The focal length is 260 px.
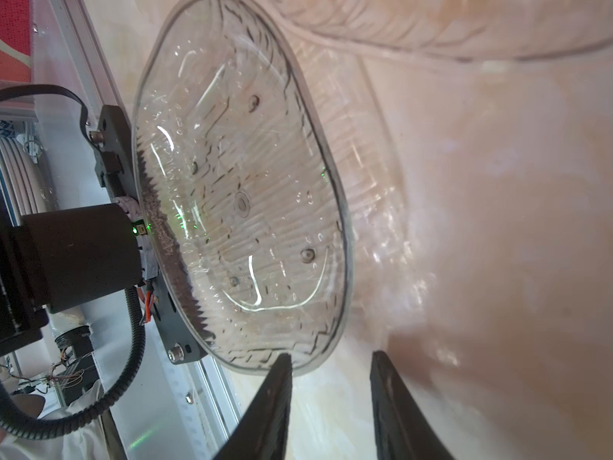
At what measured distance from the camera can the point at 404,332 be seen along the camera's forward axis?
9.1 cm

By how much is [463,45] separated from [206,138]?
0.405 feet

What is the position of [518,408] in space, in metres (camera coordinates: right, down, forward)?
(0.063, 0.049, 0.072)

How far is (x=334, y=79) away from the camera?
8.7 cm

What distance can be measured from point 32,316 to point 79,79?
21.2 centimetres

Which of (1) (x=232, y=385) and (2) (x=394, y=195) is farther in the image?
(1) (x=232, y=385)

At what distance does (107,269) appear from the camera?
18.9 cm

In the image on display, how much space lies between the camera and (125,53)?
18.9 centimetres

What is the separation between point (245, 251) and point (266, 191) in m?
0.04

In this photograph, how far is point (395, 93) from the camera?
0.07m

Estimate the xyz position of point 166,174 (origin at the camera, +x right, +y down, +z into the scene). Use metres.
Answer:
(-0.094, -0.036, 0.183)

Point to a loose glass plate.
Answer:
[237,199]

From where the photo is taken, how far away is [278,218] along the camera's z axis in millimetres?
121

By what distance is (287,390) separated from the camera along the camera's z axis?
89 mm

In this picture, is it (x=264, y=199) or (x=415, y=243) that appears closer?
(x=415, y=243)

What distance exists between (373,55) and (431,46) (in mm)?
17

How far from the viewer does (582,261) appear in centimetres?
5.5
